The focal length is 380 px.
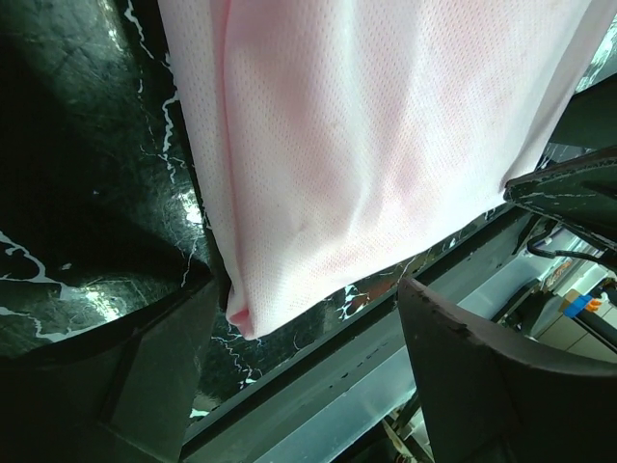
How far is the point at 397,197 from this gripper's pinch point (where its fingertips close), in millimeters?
51

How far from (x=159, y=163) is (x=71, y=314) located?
5.9 cm

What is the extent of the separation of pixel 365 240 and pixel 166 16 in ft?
0.376

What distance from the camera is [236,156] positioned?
10.2 centimetres

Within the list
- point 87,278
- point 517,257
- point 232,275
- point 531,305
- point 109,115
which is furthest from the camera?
point 531,305

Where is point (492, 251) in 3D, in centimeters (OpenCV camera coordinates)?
(19.6, 1.7, 40.2)

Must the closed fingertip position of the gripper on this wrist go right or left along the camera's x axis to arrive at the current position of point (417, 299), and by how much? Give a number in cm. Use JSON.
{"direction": "right", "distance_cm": 3.8}

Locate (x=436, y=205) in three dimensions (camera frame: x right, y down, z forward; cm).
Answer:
(5.8, -1.3, 17.2)

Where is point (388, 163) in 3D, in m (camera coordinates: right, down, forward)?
(0.028, -0.025, 0.134)

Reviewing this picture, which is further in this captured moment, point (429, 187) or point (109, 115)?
point (429, 187)

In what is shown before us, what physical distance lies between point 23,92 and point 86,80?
1.2 cm

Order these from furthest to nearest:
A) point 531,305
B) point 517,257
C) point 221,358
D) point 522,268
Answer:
1. point 531,305
2. point 522,268
3. point 517,257
4. point 221,358

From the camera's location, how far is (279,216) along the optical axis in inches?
4.86

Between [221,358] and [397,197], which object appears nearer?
[397,197]

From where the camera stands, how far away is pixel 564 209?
185 millimetres

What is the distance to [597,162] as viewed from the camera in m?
0.164

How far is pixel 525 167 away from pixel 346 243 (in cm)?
12.3

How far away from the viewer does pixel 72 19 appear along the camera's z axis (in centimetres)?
7.3

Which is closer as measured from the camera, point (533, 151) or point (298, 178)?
point (298, 178)

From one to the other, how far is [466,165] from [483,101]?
32mm

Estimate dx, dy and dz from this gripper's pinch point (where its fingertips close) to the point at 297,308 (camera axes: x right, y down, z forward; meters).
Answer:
(-0.004, 0.014, 0.021)

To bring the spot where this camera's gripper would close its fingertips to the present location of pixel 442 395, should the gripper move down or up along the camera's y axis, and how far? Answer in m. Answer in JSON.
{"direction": "down", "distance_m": 0.021}

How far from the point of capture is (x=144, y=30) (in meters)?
0.081

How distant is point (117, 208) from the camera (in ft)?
0.345

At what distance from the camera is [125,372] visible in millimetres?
78

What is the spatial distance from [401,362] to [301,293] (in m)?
0.375

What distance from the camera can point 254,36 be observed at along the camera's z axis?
0.080 metres
